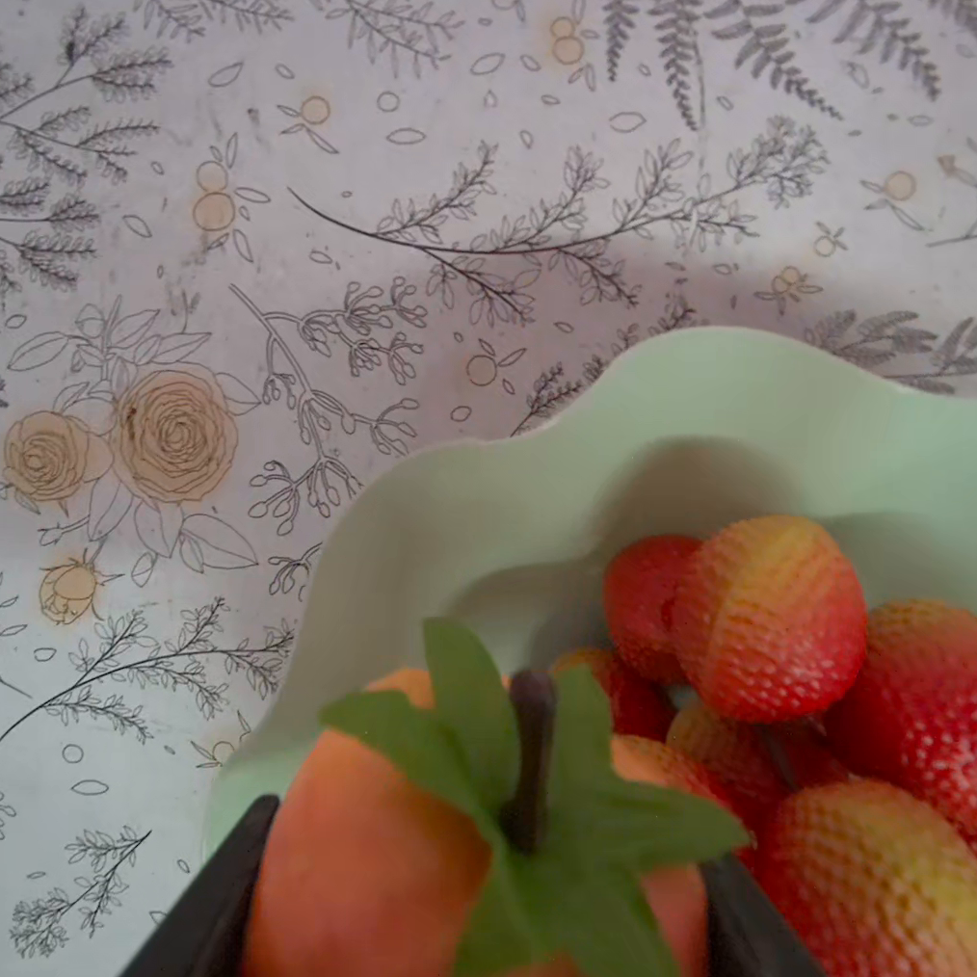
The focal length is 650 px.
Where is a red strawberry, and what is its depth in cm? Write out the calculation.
Location: (766, 602)
Opposite edges: (673, 619), (865, 619)
Size in pixels = 865 - 673 = 192 px
Actual size ≈ 3.6 cm
Depth = focal length * actual size / size in pixels = 650 * 3.6 / 192 = 12.2 cm
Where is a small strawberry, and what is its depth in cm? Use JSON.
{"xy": [645, 573], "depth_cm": 15.9}
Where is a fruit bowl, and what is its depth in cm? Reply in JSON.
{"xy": [727, 425], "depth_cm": 14.7}
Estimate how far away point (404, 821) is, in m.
0.07
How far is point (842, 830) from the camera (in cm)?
10.9
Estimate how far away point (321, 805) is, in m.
0.07
